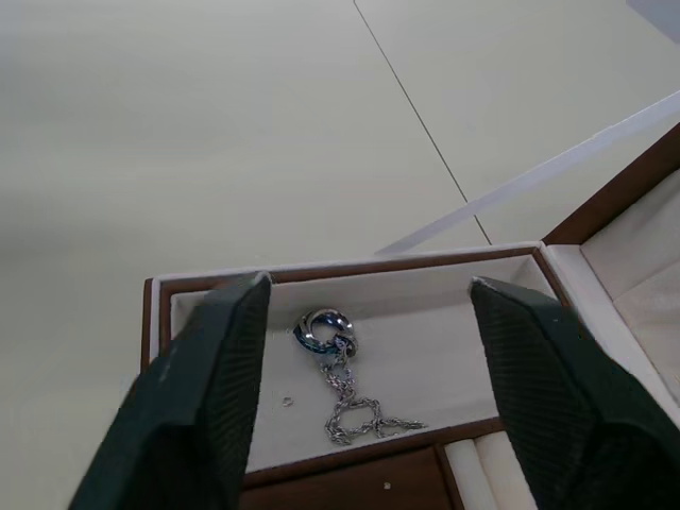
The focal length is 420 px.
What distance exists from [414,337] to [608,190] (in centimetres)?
11.3

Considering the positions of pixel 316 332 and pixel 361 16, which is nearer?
pixel 316 332

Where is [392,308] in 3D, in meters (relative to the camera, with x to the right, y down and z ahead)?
(0.026, 0.027, 0.206)

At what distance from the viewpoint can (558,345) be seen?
0.07m

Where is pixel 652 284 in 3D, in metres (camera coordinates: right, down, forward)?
(0.134, 0.013, 0.175)

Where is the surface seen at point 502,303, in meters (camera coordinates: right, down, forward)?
(0.034, 0.010, 0.086)

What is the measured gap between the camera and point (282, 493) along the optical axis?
4.57 inches

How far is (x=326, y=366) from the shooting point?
0.19 metres

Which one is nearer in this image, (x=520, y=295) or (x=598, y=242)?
(x=520, y=295)

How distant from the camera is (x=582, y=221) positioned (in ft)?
0.66

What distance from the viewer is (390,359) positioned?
20.0 cm

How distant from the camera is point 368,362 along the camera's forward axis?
0.645 feet

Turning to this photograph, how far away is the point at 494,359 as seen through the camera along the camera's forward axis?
93 mm

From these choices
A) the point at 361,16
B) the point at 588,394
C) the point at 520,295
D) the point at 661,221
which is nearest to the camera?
the point at 588,394

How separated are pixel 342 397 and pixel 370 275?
0.06 meters

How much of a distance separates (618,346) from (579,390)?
5.86 inches

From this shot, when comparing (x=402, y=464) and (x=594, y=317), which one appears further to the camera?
(x=594, y=317)

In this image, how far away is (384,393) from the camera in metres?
0.19

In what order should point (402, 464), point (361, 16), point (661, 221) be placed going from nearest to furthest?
point (402, 464)
point (661, 221)
point (361, 16)

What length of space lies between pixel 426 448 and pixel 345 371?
0.222 ft

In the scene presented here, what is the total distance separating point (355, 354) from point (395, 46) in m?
0.33

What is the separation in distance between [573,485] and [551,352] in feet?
0.07

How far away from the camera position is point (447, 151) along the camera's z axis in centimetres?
32.6
